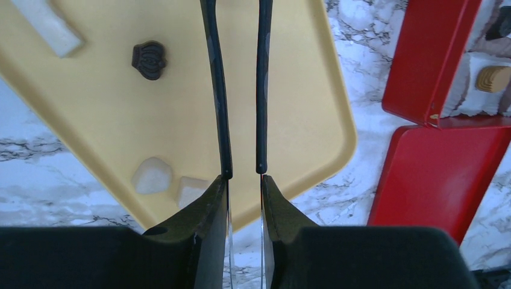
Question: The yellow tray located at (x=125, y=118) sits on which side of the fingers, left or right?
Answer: left

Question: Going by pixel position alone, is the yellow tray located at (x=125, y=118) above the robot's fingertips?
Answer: yes

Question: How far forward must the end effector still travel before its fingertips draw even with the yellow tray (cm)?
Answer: 6.6 cm

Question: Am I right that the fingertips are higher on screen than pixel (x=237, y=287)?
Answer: yes

